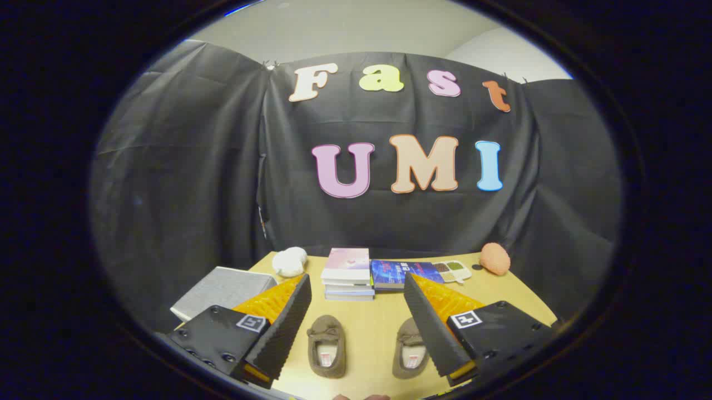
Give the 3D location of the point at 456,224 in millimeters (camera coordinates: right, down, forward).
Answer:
(519, 108, 883)

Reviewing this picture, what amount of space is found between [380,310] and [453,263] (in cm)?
41.1

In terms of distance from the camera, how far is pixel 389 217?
36.01 inches

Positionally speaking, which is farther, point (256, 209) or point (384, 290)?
point (256, 209)

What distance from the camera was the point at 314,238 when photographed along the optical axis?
0.983 meters

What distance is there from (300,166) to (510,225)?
1.296m

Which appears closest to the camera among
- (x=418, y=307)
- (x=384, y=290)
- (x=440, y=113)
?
(x=418, y=307)

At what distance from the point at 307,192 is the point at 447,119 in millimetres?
872

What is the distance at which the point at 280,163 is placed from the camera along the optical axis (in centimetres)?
91.2

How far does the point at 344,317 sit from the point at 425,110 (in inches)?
42.02

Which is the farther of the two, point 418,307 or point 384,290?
point 384,290

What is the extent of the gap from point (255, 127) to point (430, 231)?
1.183 metres

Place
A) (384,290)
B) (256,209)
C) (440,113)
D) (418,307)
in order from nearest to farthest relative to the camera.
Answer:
(418,307) → (384,290) → (440,113) → (256,209)

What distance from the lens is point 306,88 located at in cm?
80.5

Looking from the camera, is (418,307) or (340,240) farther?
(340,240)

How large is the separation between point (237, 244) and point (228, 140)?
0.629 m

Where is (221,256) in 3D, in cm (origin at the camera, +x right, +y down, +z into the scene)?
(-69.5, 28.5, 68.3)

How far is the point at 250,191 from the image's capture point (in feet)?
2.826

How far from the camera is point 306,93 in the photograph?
813 mm

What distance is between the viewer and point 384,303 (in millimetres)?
484

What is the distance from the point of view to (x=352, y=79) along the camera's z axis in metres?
0.774

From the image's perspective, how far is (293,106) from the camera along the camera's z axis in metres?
0.842

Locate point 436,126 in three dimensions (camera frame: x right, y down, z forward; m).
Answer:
(0.388, -0.475, 0.790)
